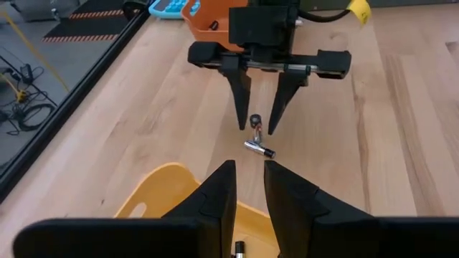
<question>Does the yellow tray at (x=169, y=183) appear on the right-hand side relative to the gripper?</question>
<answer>no</answer>
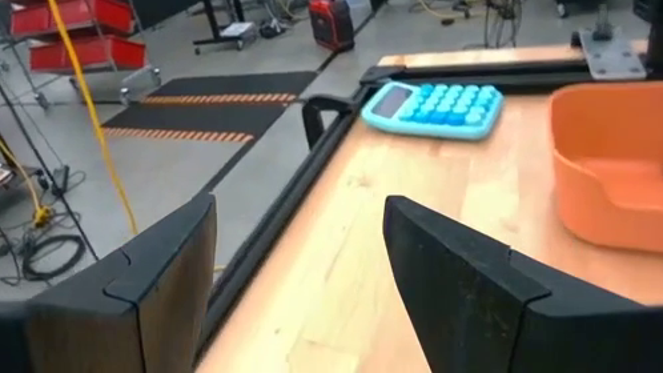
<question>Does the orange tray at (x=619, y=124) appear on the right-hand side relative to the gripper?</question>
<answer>yes</answer>
